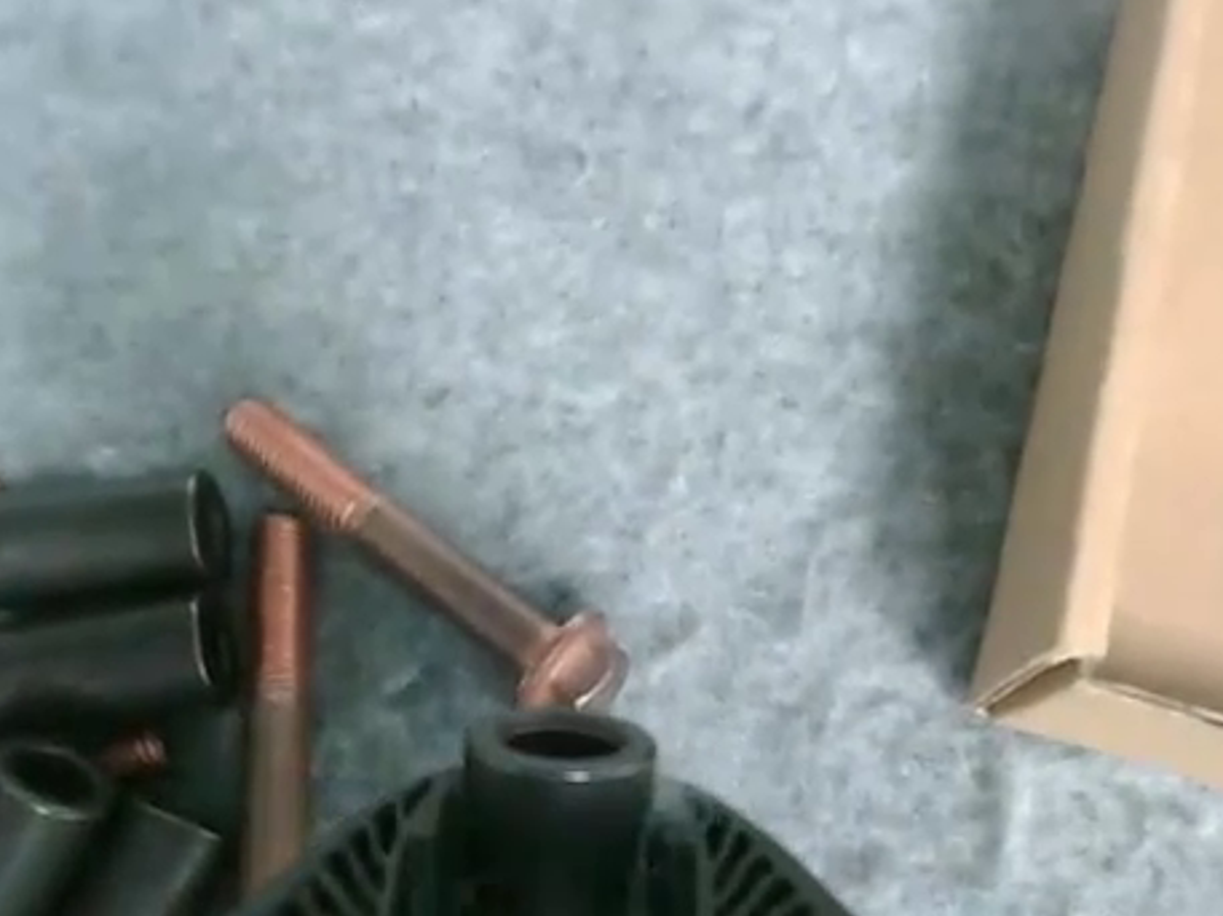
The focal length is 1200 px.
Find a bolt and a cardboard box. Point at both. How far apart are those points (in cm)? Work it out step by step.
Bolt: pixel (574, 665), depth ≈ 16.8 cm
Cardboard box: pixel (1221, 595), depth ≈ 18.3 cm
Gap in the image plane ≈ 9.8 cm
Depth gap = 18.3 − 16.8 = 1.5 cm
Total distance = √(gap in the image plane² + depth gap²) = √(9.8² + 1.5²) = 9.9 cm
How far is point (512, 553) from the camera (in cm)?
18.7
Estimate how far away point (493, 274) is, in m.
0.199
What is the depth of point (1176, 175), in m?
0.158
